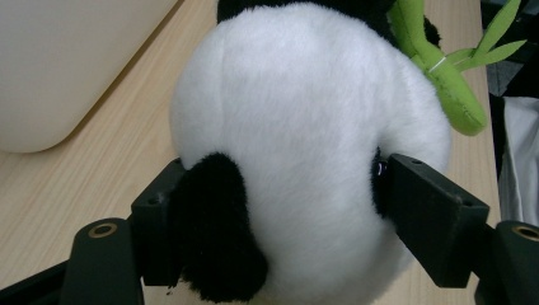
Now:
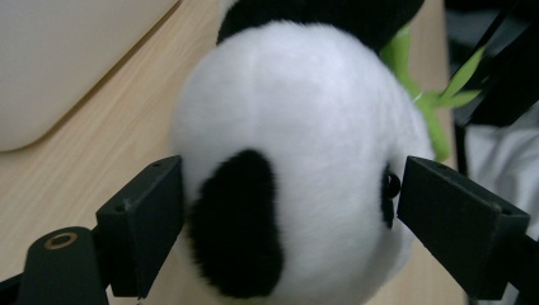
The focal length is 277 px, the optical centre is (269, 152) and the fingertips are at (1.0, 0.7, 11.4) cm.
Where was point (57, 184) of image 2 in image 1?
[87, 181]
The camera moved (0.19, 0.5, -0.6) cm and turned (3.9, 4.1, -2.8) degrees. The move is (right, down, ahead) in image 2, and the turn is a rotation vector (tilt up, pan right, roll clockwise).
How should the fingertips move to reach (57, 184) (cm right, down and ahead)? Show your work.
Same point in image 1: (87, 181)
Lens distortion: small
Without the rotation = (87, 181) rotated by (-3.9, -4.1, 2.8) degrees = (54, 192)
Shift in y = 192 - 184 = 8 px, too small to triangulate
Estimated depth ≈ 19.0 cm
Right of the camera ≈ -14.7 cm
Down from the camera ≈ 2.2 cm
Offset = (right, down, depth) - fingertips = (-14.7, 2.2, 19.0) - (1.0, 0.7, 11.4) = (-15.7, 1.5, 7.6) cm
Would closing now pinch that exact spot? no
